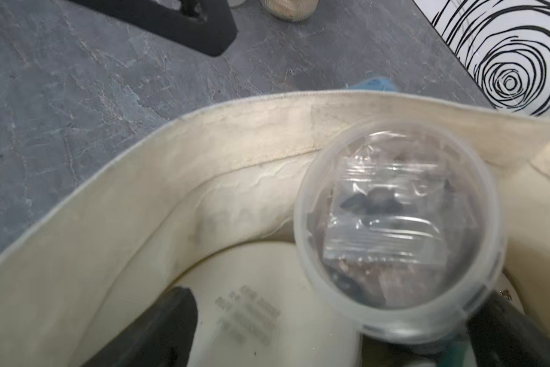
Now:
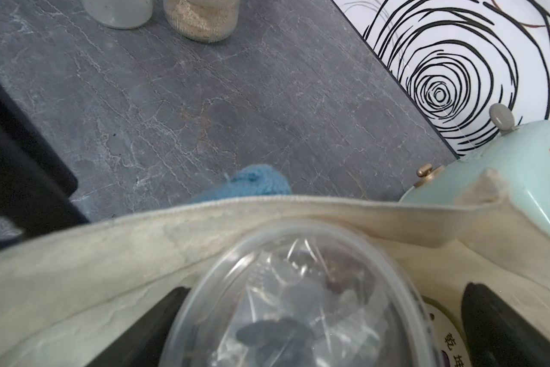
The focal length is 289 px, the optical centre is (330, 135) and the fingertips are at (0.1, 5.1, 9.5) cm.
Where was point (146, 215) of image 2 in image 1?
[304, 93]
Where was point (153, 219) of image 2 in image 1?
[308, 97]
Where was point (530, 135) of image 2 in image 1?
out of view
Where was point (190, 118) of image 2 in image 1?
[276, 84]
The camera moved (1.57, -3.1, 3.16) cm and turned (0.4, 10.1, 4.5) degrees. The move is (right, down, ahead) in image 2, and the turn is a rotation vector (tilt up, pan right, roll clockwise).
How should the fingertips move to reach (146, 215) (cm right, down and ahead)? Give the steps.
Same point in image 1: (304, 93)
Lens distortion: small, but non-square pixels can throw off triangulation
Depth by eye ≈ 7.6 cm
Right of the camera = (x − centre x) × depth ÷ focal length = (146 − 330) × 7.6 ÷ 289 = -4.8 cm
Down from the camera = (y − centre y) × depth ÷ focal length = (215 − 135) × 7.6 ÷ 289 = 2.1 cm
Offset = (right, down, depth) − fingertips = (-4.8, 2.1, 7.6) − (0.1, 5.1, 9.5) = (-4.9, -3.0, -1.9) cm
Between the fingers? no
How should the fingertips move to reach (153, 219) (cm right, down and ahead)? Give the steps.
Same point in image 1: (308, 97)
Lens distortion: small, but non-square pixels can throw off triangulation
Depth by eye ≈ 7.6 cm
Right of the camera = (x − centre x) × depth ÷ focal length = (153 − 330) × 7.6 ÷ 289 = -4.7 cm
Down from the camera = (y − centre y) × depth ÷ focal length = (219 − 135) × 7.6 ÷ 289 = 2.2 cm
Offset = (right, down, depth) − fingertips = (-4.7, 2.2, 7.6) − (0.1, 5.1, 9.5) = (-4.8, -2.9, -1.9) cm
Between the fingers? no
